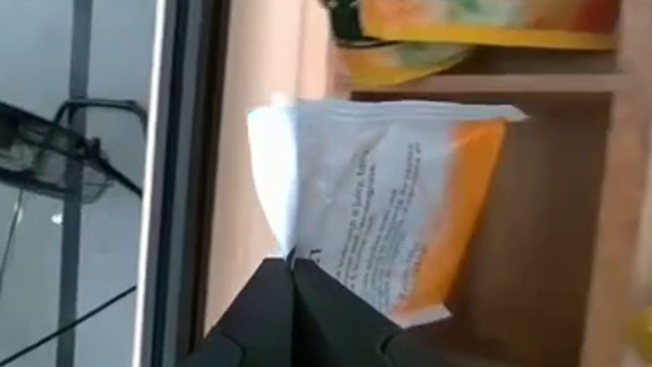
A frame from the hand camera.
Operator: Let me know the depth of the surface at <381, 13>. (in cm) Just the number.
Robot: 14.3
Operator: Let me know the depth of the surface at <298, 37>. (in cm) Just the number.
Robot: 21.8
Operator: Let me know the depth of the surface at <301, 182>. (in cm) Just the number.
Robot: 12.4
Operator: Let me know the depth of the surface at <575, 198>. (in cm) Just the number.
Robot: 17.5
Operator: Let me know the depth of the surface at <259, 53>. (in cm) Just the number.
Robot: 22.5
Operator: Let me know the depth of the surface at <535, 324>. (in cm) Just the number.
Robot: 17.9
